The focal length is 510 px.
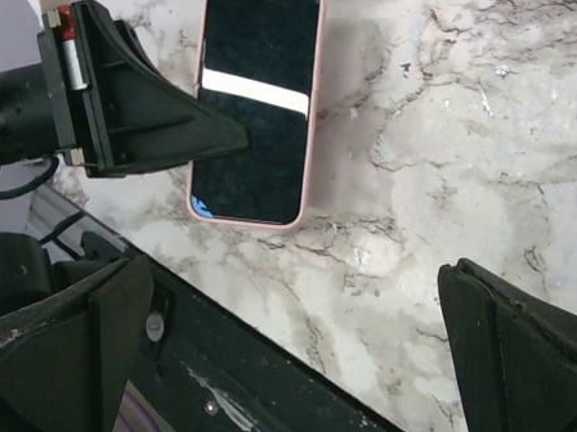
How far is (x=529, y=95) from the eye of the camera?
252 millimetres

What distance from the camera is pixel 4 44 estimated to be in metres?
0.659

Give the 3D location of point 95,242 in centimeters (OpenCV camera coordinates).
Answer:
(-21.6, 3.0, 58.1)

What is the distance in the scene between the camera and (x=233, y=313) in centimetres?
41.5

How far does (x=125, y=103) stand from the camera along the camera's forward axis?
0.985 ft

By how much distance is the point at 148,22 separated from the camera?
53.3 cm

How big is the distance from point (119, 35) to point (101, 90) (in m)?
0.036

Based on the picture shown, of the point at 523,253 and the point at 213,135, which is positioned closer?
the point at 523,253

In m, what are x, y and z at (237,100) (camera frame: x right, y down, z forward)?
(-0.031, -0.070, 0.309)

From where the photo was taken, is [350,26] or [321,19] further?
[350,26]

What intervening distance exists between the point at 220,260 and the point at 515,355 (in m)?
0.350

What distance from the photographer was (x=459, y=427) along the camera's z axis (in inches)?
10.77

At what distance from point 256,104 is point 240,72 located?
2.2 centimetres

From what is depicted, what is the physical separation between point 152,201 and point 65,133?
0.228 m

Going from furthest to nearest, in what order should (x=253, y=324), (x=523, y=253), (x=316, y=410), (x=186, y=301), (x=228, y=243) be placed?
(x=186, y=301) → (x=228, y=243) → (x=253, y=324) → (x=316, y=410) → (x=523, y=253)

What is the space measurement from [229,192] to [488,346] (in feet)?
0.740

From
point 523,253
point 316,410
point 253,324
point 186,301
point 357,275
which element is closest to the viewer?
point 523,253

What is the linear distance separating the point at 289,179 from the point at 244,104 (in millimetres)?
53

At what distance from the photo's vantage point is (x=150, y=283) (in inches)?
6.27

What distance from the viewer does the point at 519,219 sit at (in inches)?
10.00

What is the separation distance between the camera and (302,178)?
0.305 meters

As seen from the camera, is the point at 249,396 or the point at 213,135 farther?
the point at 249,396

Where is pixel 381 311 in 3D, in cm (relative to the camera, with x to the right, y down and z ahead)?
(5.8, 6.0, 31.3)
